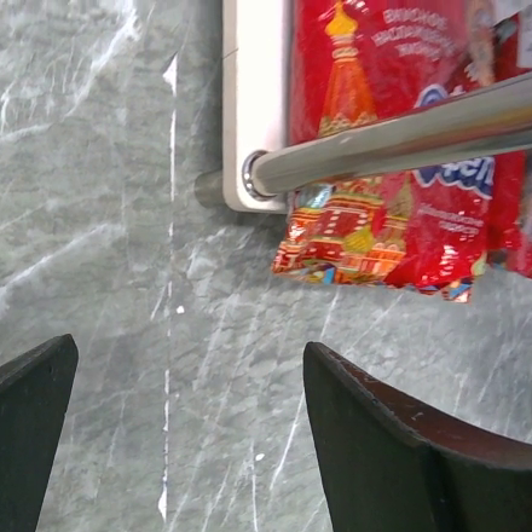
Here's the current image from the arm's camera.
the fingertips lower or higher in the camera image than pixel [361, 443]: Higher.
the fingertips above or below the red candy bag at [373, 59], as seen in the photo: Below.
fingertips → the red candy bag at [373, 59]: 8 in.
